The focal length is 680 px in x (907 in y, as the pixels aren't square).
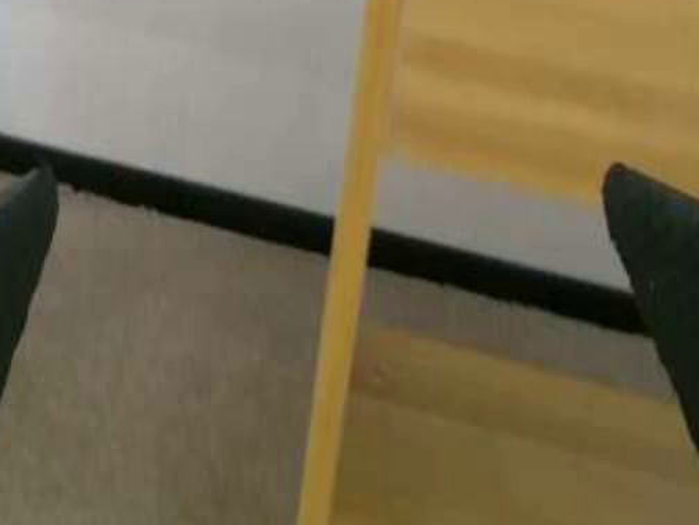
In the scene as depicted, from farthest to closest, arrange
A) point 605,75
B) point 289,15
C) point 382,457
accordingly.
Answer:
point 289,15 → point 382,457 → point 605,75

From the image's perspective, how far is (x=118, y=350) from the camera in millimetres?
811

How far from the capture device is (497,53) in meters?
0.278

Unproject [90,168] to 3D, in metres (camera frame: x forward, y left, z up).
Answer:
(1.034, 0.414, 0.111)

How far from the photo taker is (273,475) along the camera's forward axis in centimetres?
72.3

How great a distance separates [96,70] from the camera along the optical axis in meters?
0.986

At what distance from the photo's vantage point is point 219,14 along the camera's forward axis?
938 millimetres

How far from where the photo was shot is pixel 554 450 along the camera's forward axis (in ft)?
2.228

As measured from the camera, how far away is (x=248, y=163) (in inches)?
39.74

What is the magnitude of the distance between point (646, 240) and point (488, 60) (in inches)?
6.93

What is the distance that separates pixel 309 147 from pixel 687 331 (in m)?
0.903

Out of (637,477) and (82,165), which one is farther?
(82,165)

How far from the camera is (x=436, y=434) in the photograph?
665 mm

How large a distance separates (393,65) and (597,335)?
83.3 cm

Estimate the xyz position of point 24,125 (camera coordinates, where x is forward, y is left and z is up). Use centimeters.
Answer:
(103.1, 52.6, 16.4)

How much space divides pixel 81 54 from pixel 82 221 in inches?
7.52

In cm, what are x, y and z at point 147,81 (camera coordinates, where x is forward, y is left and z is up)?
(98.2, 30.6, 20.4)

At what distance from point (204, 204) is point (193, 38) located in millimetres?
195

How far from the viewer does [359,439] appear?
646 millimetres

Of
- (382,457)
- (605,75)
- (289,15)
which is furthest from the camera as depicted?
(289,15)

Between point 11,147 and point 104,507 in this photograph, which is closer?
point 104,507

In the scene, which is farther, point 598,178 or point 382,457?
point 382,457

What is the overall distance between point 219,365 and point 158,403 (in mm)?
91
